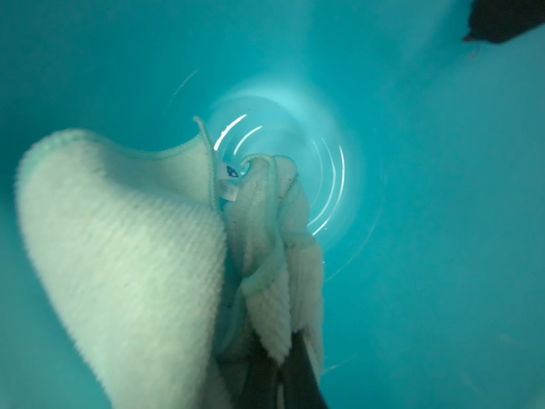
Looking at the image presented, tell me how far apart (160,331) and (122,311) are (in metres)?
0.011

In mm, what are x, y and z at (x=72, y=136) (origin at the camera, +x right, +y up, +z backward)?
(-51, 16, -60)

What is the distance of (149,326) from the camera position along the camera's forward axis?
2.23 inches

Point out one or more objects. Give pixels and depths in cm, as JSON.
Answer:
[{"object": "cloth", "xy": [124, 248], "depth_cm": 5.6}]

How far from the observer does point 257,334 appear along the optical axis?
71mm

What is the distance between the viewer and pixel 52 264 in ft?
0.196

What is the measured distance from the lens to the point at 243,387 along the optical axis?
0.210ft

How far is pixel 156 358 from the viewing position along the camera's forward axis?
0.057 meters

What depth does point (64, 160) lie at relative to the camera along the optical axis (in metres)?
0.058

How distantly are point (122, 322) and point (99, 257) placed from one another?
0.62 inches

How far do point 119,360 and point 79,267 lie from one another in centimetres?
2.4

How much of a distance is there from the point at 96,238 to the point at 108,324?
21 millimetres

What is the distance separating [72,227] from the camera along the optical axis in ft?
0.187

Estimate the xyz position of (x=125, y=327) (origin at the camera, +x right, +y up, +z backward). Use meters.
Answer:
(-0.036, -0.028, -0.057)

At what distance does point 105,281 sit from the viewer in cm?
5.7
